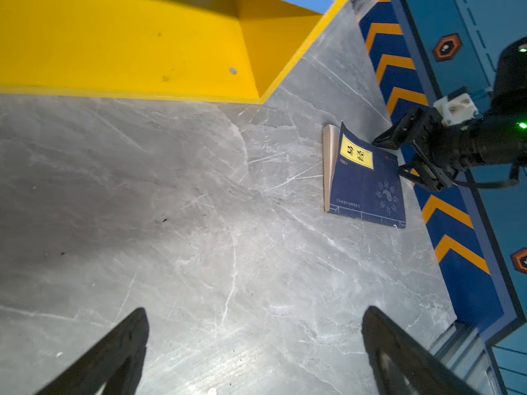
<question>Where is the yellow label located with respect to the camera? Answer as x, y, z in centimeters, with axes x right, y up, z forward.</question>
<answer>[15.7, 6.5, 36.6]</answer>
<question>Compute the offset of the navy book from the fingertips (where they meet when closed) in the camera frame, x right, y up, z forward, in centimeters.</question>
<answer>[17.5, 7.2, 27.0]</answer>
